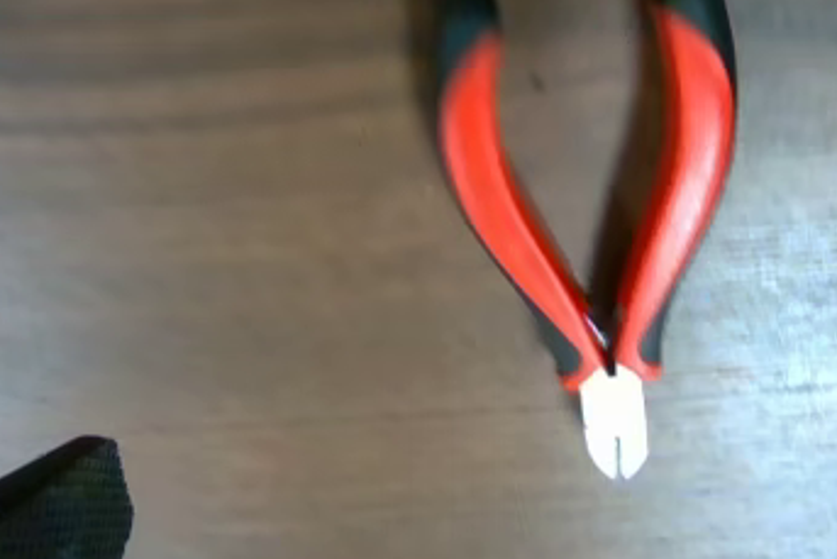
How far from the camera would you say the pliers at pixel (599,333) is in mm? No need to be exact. about 157 mm
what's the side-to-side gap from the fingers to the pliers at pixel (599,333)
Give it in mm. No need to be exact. 18 mm right
